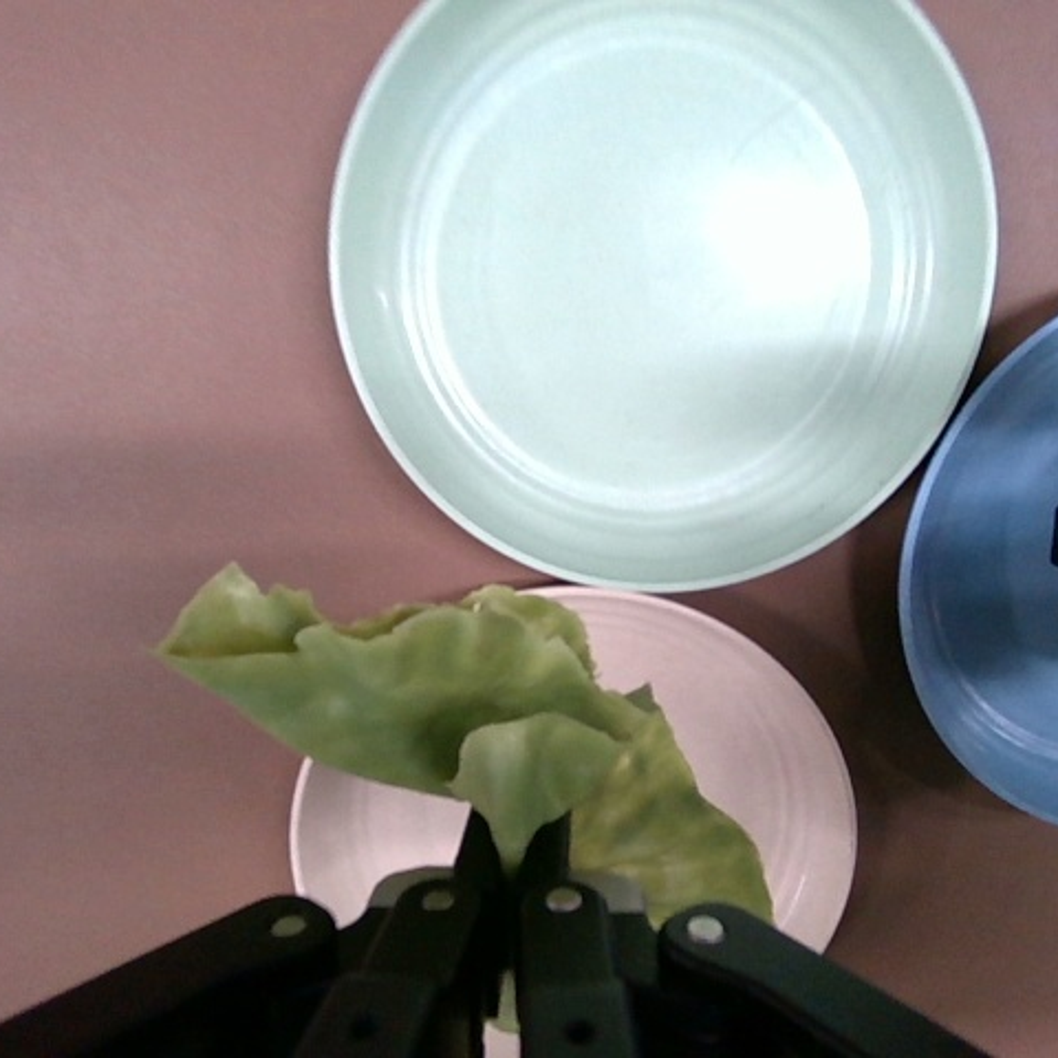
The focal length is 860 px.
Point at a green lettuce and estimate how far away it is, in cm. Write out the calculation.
Location: (468, 699)
Endpoints: (455, 796), (561, 606)
Size in pixels = √((561 - 455)² + (796 - 606)²) = 218 px
Physical size ≈ 3.5 cm
Depth = focal length · physical size / size in pixels = 860 · 3.5 / 218 = 13.8 cm
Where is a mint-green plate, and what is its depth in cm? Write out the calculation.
Location: (664, 247)
Endpoints: (333, 295), (990, 295)
Size in pixels = 990 - 333 = 657 px
Physical size ≈ 19.8 cm
Depth = focal length · physical size / size in pixels = 860 · 19.8 / 657 = 25.9 cm
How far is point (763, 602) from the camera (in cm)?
30.5
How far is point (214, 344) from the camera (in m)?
0.282
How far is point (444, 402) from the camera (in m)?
0.274
